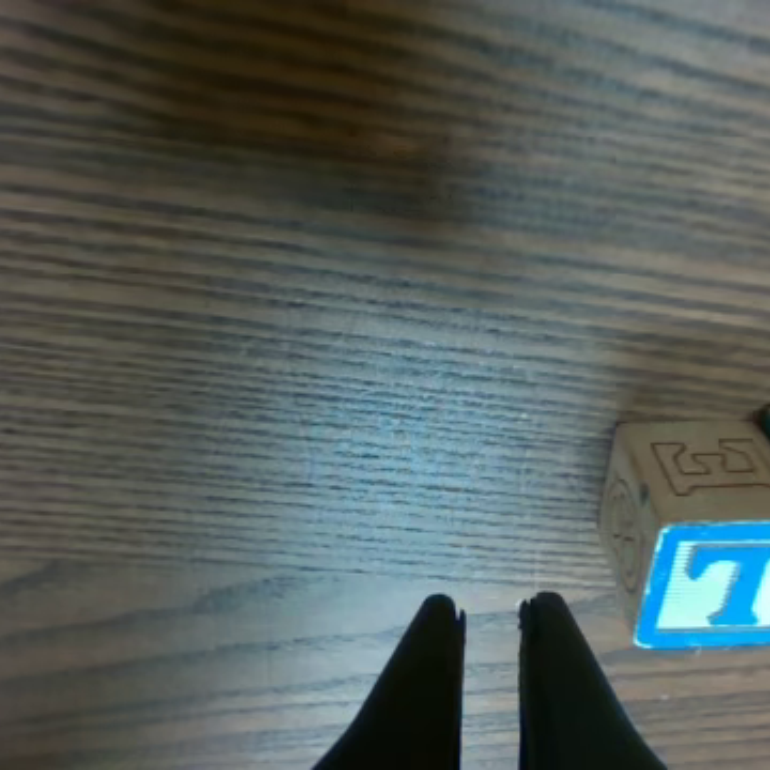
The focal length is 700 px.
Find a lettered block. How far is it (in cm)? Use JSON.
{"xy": [715, 527], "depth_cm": 11.2}
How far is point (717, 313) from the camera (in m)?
0.126
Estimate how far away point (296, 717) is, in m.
0.174
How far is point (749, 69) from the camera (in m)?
0.105
